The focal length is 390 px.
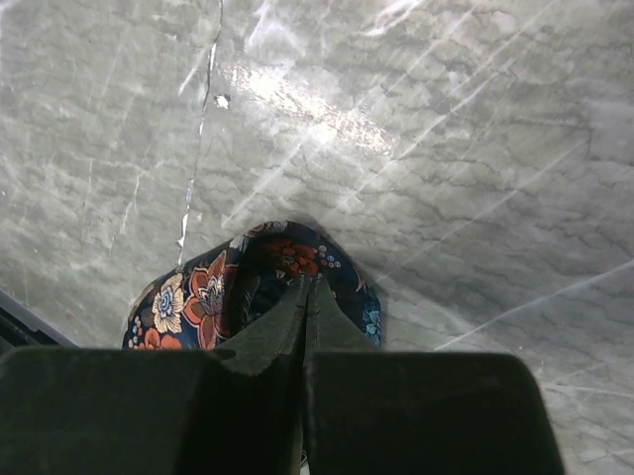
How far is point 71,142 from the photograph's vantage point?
0.21m

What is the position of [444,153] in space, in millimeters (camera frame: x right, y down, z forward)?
(41, -28, 134)

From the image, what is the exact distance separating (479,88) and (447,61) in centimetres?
1.3

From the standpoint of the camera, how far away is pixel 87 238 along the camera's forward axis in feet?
0.81

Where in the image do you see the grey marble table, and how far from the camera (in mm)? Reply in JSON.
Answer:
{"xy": [446, 148], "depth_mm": 133}

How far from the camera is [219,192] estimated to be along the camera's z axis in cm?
18.4

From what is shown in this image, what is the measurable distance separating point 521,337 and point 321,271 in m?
0.08

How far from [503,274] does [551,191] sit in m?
0.04

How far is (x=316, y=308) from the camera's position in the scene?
0.11 meters

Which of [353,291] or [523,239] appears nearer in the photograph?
[523,239]

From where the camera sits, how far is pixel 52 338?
337 mm

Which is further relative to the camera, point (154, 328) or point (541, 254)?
point (154, 328)

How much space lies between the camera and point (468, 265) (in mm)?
148

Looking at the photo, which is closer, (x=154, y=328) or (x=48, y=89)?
(x=154, y=328)

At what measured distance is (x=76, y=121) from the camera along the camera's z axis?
20.4 centimetres

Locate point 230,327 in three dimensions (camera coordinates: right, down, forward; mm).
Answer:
(-33, 32, 136)

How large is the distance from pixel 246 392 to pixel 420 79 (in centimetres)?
11.4

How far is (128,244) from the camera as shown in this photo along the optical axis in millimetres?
232
